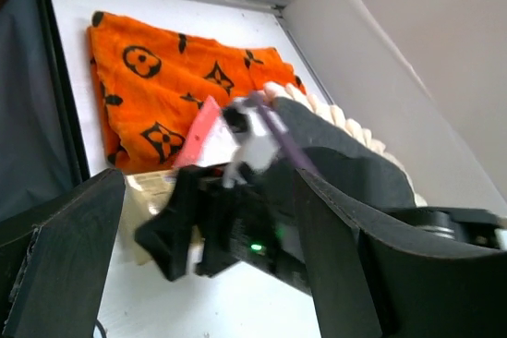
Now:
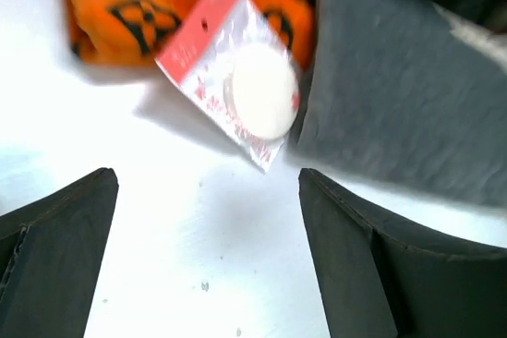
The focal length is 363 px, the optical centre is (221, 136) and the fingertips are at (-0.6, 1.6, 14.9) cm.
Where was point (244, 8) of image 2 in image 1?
[221, 125]
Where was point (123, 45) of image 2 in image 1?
[149, 157]
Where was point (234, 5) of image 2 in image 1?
[214, 123]
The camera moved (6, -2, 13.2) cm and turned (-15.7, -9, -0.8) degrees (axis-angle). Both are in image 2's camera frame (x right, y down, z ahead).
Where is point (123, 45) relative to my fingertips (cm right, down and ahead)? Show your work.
In image 1: (149, 157)
Lens distortion: small
Without the rotation = (149, 157) rotated by (15.7, 9, 0.8) degrees = (207, 56)
Disparity in x = 207 - 123 = 84 px
Pixels from centre = 207 - 221 = -14 px
Depth = (focal length * move right - pixels from centre * move ahead) / disparity = (363 * 6 - (-14) * 13.2) / 84 = (2178 - (-184.8)) / 84 = 2362.8 / 84 = 28.1 cm
Right of the camera = (x - centre x) * depth / focal length = (123 - 221) * 28.1 / 363 = -7.6 cm
Down from the camera = (y - centre y) * depth / focal length = (45 - 136) * 28.1 / 363 = -7.0 cm
Offset = (right, down, depth) - fingertips = (-7.6, -7.0, 28.1) - (-0.6, 1.6, 14.9) = (-7.0, -8.6, 13.2) cm
Between the fingers? no
